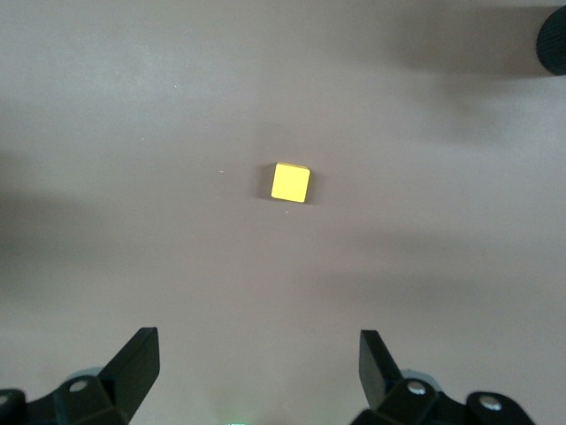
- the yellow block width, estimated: 5 centimeters
